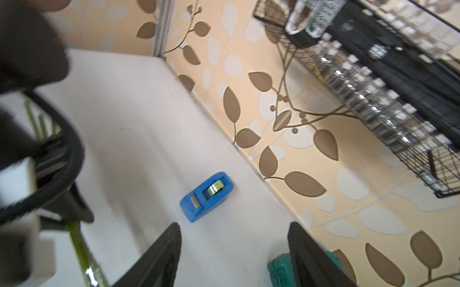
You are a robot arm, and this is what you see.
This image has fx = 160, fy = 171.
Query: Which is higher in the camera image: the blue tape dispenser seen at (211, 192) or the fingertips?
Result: The blue tape dispenser seen at (211, 192) is higher in the camera image.
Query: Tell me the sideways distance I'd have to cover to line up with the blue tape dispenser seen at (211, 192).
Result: Roughly 5.1 centimeters to the left for the blue tape dispenser seen at (211, 192).
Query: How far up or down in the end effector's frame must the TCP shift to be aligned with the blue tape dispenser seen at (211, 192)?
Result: The up/down offset of the blue tape dispenser seen at (211, 192) from the tool axis, in the gripper frame, is 16.8 centimeters down.
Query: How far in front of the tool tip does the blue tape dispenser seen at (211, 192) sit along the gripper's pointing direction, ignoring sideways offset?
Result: The blue tape dispenser seen at (211, 192) is 20.8 centimeters ahead.
